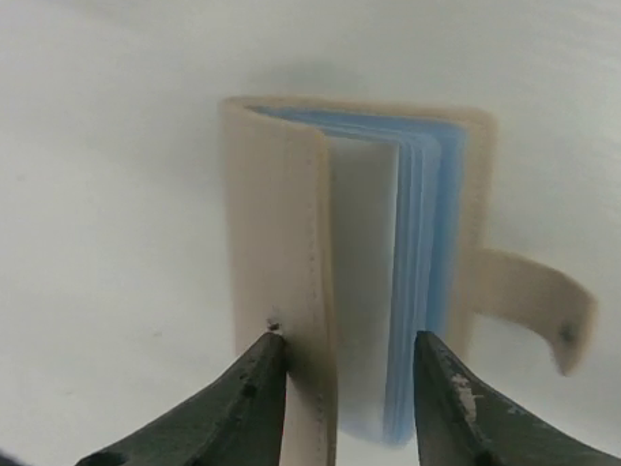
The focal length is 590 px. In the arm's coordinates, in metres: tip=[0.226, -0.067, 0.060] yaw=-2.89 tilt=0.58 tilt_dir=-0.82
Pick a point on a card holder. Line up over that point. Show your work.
Card holder: at (388, 247)
Where the gripper would land: (348, 343)
Offset right in the picture ≈ 0.005 m
Offset up in the picture ≈ 0.019 m
Picture right, in the arm's axes = (cos(yaw), sin(yaw)) = (cos(-2.89), sin(-2.89)) = (-0.969, -0.249)
Picture up, in the arm's axes = (-sin(yaw), cos(yaw)) = (0.249, -0.969)
Move = offset right * picture right + offset up * picture up = 0.005 * (-0.969, -0.249) + 0.019 * (0.249, -0.969) = (0.000, -0.020) m
Goal = tip + move = (0.226, -0.067) + (0.000, -0.020) = (0.226, -0.087) m
Length of the move = sqrt(0.000^2 + (-0.020)^2) = 0.02000 m
Already lined up (within 0.02 m)? 0.02000 >= 0.02, so no
